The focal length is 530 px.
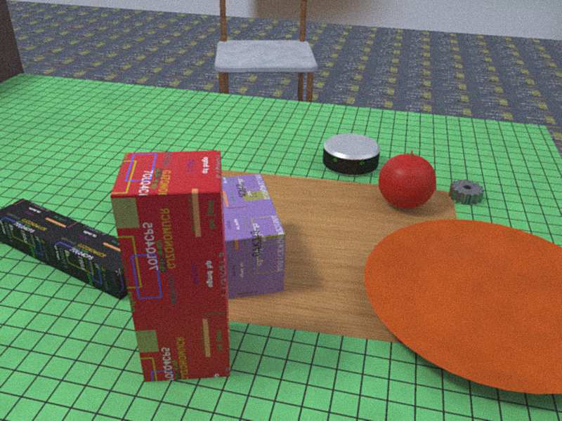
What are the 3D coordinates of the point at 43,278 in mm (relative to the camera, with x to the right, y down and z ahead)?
(-259, 74, 574)

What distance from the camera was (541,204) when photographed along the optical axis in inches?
28.42

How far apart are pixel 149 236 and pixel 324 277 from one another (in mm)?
256

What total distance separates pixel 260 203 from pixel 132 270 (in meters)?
0.202

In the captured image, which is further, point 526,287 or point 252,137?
point 252,137

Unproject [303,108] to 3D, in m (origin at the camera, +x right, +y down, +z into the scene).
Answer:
(0.042, -0.194, 1.003)

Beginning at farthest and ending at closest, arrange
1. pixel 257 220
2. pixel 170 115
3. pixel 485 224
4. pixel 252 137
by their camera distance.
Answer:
1. pixel 170 115
2. pixel 252 137
3. pixel 485 224
4. pixel 257 220

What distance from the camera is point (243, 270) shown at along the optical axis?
1.750 ft

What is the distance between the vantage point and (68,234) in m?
0.579

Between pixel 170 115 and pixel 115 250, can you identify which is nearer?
pixel 115 250

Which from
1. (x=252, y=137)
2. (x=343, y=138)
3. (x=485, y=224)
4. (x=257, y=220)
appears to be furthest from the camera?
(x=252, y=137)

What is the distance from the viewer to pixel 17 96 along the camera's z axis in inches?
40.50

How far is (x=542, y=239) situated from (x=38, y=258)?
1.902 feet

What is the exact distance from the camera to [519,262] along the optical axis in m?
0.599

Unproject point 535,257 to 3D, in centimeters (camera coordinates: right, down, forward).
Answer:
(29.0, 5.4, 59.9)

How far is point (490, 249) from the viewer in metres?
0.617

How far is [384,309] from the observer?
0.514 m

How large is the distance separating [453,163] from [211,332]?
536mm

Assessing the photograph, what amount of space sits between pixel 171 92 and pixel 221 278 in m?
0.741

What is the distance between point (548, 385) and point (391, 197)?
303 mm

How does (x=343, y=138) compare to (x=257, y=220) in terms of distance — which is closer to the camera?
(x=257, y=220)

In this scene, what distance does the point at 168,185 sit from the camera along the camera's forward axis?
36.8 centimetres

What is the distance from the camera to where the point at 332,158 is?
0.772 metres
